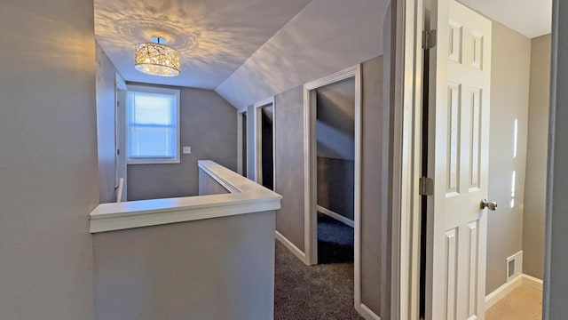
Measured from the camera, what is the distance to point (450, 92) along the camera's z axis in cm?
141

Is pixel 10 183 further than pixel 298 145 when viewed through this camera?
No

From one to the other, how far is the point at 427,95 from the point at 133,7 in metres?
2.06

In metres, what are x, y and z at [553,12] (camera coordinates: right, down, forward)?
(0.48, -0.26, 0.47)

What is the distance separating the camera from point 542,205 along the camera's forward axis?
221 centimetres

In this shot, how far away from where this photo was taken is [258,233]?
1490 millimetres

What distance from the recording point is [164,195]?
467 centimetres

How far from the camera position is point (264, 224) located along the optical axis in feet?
4.93

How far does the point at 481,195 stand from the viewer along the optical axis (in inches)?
64.7

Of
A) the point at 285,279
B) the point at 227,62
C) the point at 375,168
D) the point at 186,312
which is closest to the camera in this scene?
the point at 186,312

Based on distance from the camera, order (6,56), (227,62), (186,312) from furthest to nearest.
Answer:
(227,62)
(186,312)
(6,56)

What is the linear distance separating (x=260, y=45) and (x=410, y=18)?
167 cm

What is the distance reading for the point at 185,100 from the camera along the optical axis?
15.4 feet

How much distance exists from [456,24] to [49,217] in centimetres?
192

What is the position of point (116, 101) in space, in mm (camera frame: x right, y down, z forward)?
(-2245, -780, 3568)

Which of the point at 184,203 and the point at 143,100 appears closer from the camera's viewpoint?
the point at 184,203

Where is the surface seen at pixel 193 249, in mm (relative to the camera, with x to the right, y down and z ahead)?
(-448, 443, 1321)

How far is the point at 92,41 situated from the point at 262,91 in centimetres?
241

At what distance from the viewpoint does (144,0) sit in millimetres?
1819

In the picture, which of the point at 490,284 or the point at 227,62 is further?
the point at 227,62

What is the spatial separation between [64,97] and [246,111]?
383 cm

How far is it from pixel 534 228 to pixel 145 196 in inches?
198

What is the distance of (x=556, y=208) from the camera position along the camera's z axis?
463mm
